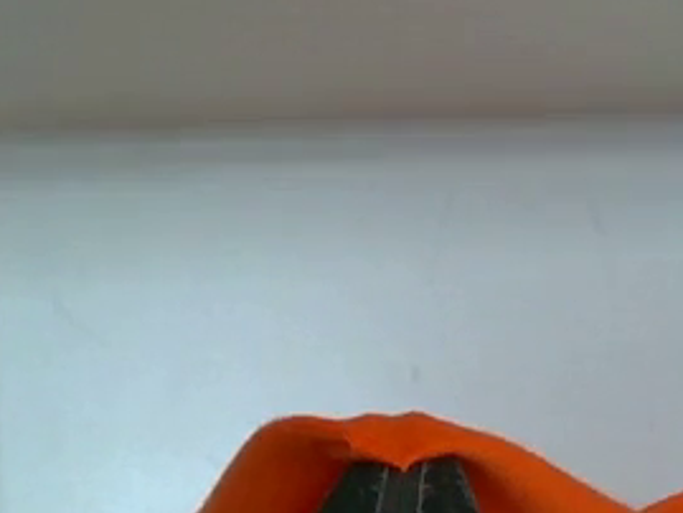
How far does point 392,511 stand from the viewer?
0.108 m

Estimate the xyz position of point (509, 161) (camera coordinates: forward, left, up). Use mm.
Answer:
(641, -108, 61)

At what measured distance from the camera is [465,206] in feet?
2.037

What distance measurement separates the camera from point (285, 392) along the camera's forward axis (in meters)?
0.550

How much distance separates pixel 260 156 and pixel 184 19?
0.100m

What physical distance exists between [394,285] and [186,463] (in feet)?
0.520

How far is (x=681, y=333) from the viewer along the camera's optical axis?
2.019 ft

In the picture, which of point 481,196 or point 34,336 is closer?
point 34,336

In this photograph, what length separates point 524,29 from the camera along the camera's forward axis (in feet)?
1.909

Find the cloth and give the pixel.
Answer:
(491, 506)

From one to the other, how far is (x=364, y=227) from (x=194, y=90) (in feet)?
0.408

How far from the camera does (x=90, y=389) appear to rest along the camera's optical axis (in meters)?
0.532

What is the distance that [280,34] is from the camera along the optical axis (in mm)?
557

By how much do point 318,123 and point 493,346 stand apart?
0.570 feet

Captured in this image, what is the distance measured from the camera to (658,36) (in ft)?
1.986

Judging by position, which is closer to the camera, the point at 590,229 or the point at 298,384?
the point at 298,384

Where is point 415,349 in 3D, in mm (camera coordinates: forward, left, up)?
(576, -43, -54)

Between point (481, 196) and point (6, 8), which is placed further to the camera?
point (481, 196)
